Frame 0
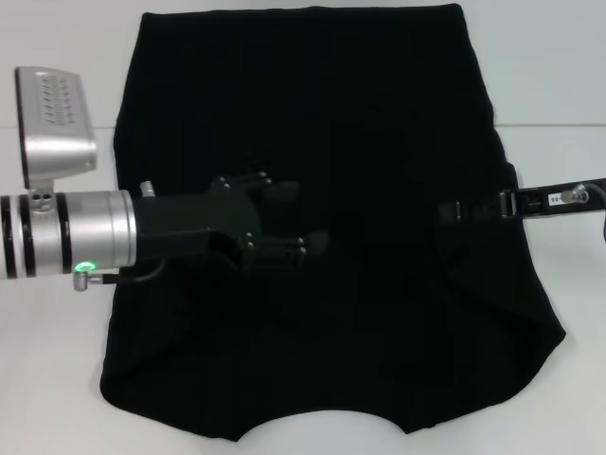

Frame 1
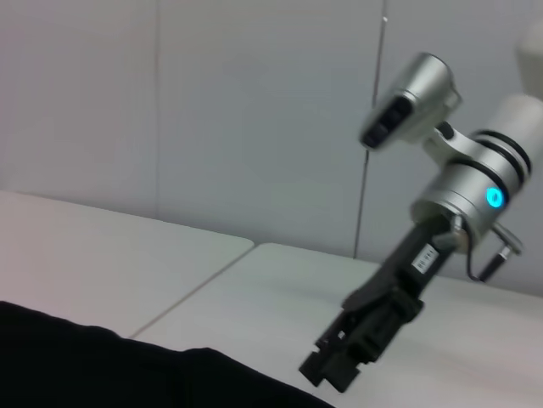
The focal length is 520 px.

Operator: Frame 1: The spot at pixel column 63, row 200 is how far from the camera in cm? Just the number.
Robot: 102.0
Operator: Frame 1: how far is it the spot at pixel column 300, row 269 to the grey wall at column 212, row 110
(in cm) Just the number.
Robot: 31.5
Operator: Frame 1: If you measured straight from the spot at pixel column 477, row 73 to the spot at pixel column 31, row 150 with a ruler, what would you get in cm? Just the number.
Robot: 80.7
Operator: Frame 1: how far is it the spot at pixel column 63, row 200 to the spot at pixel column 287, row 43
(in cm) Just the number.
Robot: 53.3
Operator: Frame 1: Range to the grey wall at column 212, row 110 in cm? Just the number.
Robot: 88.9
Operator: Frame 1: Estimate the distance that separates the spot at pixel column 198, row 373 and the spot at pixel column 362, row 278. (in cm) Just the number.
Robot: 35.7
